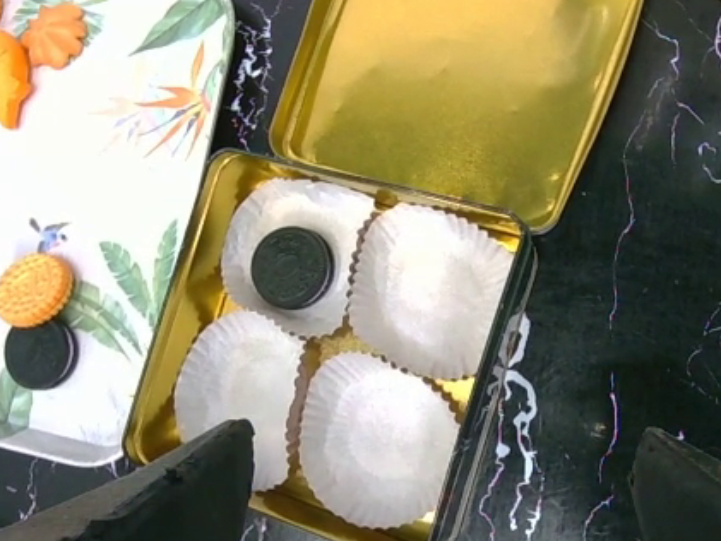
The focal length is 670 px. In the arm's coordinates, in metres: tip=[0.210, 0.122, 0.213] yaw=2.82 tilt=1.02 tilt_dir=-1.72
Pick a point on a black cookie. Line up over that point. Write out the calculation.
Black cookie: at (293, 257)
Spot straight below the gripper: (546, 440)
Error right in the picture ≈ -0.131 m
Error up in the picture ≈ 0.099 m
Picture right, in the arm's axes = (cos(yaw), sin(yaw)) = (cos(2.82), sin(2.82)) = (-0.949, 0.316)
Picture up, in the arm's axes = (-sin(yaw), cos(yaw)) = (-0.316, -0.949)
Move = error right * picture right + error up * picture up = -0.131 * (-0.949, 0.316) + 0.099 * (-0.316, -0.949) = (0.093, -0.135) m
Target = tip + move = (0.210, 0.122) + (0.093, -0.135) = (0.303, -0.013) m
Distance to move = sqrt(0.093^2 + (-0.135)^2) = 0.164 m
Lined up to begin with (within 0.02 m)? 0.164 >= 0.02, so no
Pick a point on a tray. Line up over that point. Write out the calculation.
Tray: at (458, 65)
Spot straight below the gripper: (546, 440)
Error right in the picture ≈ -0.041 m
Error up in the picture ≈ 0.203 m
Picture right, in the arm's axes = (cos(yaw), sin(yaw)) = (cos(2.82), sin(2.82)) = (-0.949, 0.316)
Picture up, in the arm's axes = (-sin(yaw), cos(yaw)) = (-0.316, -0.949)
Move = error right * picture right + error up * picture up = -0.041 * (-0.949, 0.316) + 0.203 * (-0.316, -0.949) = (-0.025, -0.206) m
Target = tip + move = (0.210, 0.122) + (-0.025, -0.206) = (0.185, -0.084) m
Distance to move = sqrt((-0.025)^2 + (-0.206)^2) = 0.208 m
Lined up to begin with (within 0.02 m)? 0.208 >= 0.02, so no
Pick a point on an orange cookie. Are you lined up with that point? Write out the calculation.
Orange cookie: at (35, 286)
Spot straight below the gripper: (546, 440)
Error right in the picture ≈ -0.294 m
Error up in the picture ≈ 0.091 m
Picture right, in the arm's axes = (cos(yaw), sin(yaw)) = (cos(2.82), sin(2.82)) = (-0.949, 0.316)
Picture up, in the arm's axes = (-sin(yaw), cos(yaw)) = (-0.316, -0.949)
Move = error right * picture right + error up * picture up = -0.294 * (-0.949, 0.316) + 0.091 * (-0.316, -0.949) = (0.250, -0.179) m
Target = tip + move = (0.210, 0.122) + (0.250, -0.179) = (0.460, -0.057) m
Distance to move = sqrt(0.250^2 + (-0.179)^2) = 0.307 m
Lined up (within 0.02 m)? 0.307 >= 0.02, so no
